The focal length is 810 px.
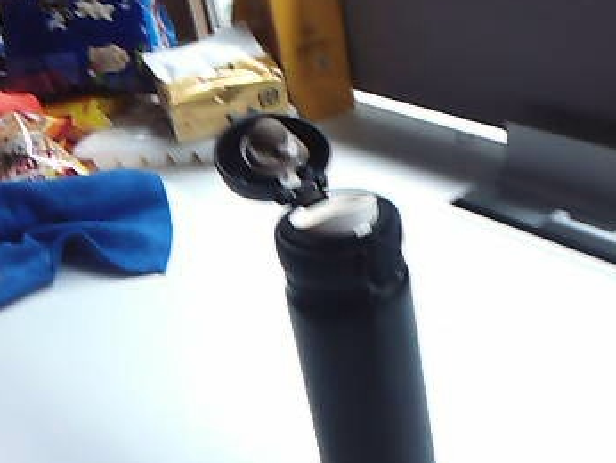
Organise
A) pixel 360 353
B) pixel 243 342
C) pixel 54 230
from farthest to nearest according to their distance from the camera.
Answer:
pixel 54 230
pixel 243 342
pixel 360 353

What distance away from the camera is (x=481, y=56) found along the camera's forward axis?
2.800ft

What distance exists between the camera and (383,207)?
1.274 feet

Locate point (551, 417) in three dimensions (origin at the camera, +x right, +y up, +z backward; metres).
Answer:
(0.160, -0.123, -0.522)

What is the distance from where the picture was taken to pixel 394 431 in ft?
1.364

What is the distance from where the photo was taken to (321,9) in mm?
993

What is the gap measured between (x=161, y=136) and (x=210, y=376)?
17.43 inches

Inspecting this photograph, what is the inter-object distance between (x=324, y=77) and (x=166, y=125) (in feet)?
0.668

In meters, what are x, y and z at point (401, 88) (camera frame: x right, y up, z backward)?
(0.114, 0.175, -0.982)

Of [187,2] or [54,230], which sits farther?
[187,2]

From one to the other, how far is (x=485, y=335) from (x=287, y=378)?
0.502 ft

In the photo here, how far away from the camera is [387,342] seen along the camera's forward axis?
391 millimetres

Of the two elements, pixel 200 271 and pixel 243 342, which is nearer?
pixel 243 342

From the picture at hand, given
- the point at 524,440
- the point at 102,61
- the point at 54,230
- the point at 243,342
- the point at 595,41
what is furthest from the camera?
the point at 102,61

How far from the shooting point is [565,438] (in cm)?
50.4

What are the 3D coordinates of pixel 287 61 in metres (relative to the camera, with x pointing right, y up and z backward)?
(-0.024, 0.208, -0.999)

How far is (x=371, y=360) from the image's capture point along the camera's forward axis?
39.2cm

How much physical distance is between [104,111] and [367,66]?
12.93 inches

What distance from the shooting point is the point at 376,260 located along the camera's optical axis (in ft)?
1.218

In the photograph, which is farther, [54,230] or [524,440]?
[54,230]

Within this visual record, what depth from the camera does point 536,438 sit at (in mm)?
508

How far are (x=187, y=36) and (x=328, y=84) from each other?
202 millimetres

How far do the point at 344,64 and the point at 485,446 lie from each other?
2.086 feet
